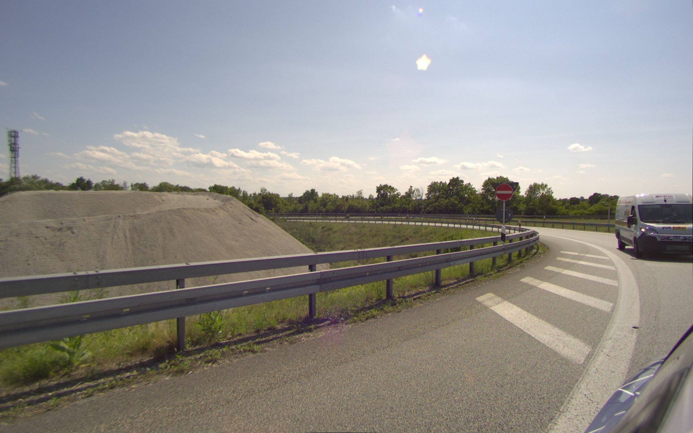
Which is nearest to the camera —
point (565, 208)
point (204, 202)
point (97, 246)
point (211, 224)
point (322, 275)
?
point (97, 246)

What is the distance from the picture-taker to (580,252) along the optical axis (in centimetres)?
1588

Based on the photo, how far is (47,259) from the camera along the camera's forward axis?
88.6 feet

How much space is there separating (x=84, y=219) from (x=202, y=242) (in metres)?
9.99

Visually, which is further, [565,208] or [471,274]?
[565,208]

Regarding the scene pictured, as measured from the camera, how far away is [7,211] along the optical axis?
34.2 m

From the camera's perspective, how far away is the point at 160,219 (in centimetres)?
3372

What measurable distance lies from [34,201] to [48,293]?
1737 cm

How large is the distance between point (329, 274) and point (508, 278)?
3104cm

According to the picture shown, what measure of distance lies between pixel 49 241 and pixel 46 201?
11536mm

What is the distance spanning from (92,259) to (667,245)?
1385 inches

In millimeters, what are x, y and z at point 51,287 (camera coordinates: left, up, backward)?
(20487, -5064, -25299)

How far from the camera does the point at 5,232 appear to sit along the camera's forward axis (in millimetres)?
28208

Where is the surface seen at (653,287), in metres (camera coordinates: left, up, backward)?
(-6.62, -1.53, -7.61)

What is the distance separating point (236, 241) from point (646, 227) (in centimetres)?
3161

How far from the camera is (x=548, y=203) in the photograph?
247 feet

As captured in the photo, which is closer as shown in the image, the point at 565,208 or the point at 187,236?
the point at 187,236

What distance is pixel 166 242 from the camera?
1249 inches

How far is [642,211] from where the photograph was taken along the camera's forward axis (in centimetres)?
1401

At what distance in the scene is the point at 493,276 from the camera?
9.33 metres

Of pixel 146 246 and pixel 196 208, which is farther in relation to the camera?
pixel 196 208

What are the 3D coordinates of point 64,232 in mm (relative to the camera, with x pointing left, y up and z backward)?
(23035, -1616, -29694)

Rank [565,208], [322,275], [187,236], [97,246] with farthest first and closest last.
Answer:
[565,208] > [322,275] > [187,236] > [97,246]
